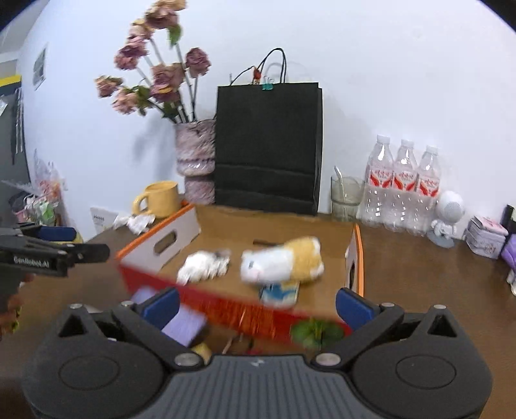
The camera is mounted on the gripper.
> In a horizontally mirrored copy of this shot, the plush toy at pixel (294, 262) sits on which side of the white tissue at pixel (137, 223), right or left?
left
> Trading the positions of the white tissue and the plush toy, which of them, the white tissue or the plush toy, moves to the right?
the white tissue
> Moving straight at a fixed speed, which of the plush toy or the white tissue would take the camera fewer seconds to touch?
the plush toy
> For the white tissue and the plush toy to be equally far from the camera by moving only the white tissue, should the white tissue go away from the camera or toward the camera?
toward the camera
